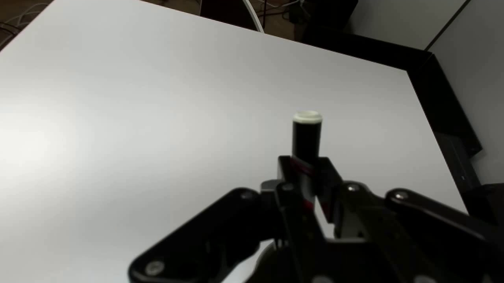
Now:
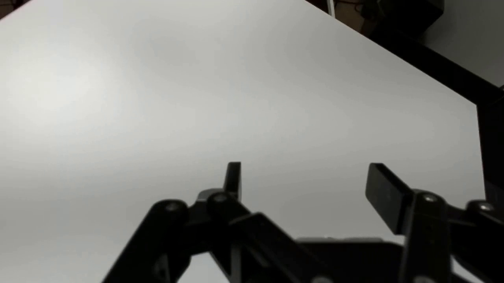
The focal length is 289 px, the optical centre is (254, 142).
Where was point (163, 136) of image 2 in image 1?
[123, 188]
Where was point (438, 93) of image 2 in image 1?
[371, 71]
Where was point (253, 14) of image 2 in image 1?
[182, 48]
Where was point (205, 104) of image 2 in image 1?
[158, 145]
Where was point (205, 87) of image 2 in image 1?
[153, 129]
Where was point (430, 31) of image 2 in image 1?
[354, 19]
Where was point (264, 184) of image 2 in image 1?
hidden
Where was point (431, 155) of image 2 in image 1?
[382, 127]
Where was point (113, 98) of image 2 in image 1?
[61, 168]
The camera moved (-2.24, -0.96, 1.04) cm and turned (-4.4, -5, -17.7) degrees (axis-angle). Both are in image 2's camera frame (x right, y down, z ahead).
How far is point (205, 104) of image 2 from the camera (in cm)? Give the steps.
Match in image 1: (158, 145)
Lens distortion: small
Corrected for the turn = (158, 145) rotated by (4.4, 5, 17.7) degrees = (191, 98)
Shift in x = 191 − 205 = -14 px
Pixels from centre = 191 − 254 = -63 px
Depth = (focal length × move right − pixels from centre × move ahead) / shift = (289 × (-2.24) − (-63) × 1.04) / (-14) = (-647.36 − (-65.52)) / (-14) = -581.84 / (-14) = 41.6 cm
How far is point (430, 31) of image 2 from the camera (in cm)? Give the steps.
Match in image 1: (354, 19)
Lens distortion: small
Corrected for the turn = (354, 19) rotated by (4.4, 5, 17.7) degrees = (426, 30)
Shift in x = 426 − 430 = -4 px, too small to triangulate
Estimated depth ≈ 196.4 cm
